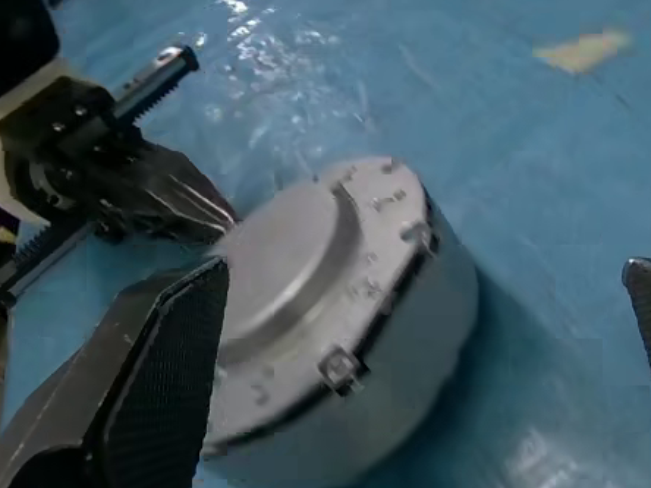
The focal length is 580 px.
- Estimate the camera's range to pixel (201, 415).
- approximately 8.4 cm
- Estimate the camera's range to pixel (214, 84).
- approximately 36.5 cm
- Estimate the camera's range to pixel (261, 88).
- approximately 32.6 cm
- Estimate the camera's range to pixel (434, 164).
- approximately 21.5 cm
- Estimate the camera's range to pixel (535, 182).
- approximately 18.6 cm
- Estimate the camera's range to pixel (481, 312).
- approximately 16.7 cm
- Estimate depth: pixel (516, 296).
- approximately 16.4 cm
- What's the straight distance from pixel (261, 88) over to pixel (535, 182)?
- approximately 18.8 cm
